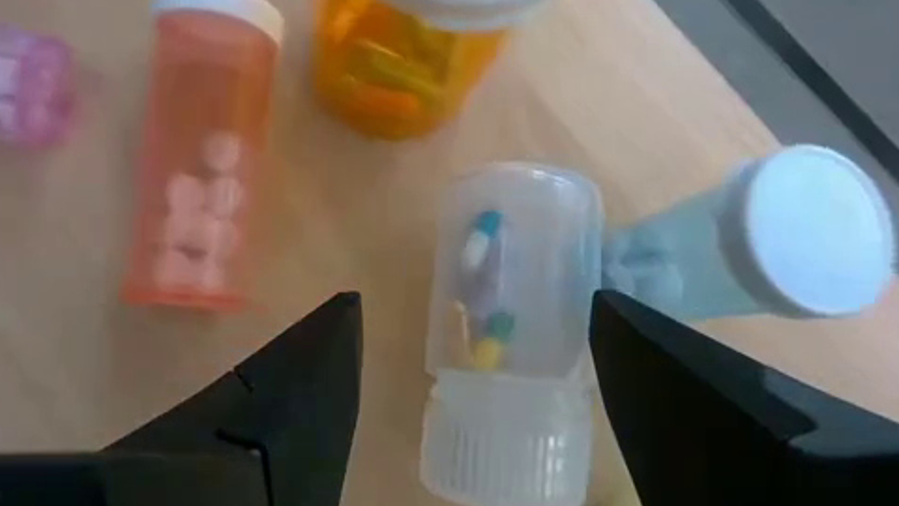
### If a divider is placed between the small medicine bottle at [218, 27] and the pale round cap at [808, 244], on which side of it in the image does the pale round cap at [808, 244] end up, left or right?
right

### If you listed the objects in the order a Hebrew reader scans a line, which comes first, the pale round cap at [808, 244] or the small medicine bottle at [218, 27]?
the pale round cap

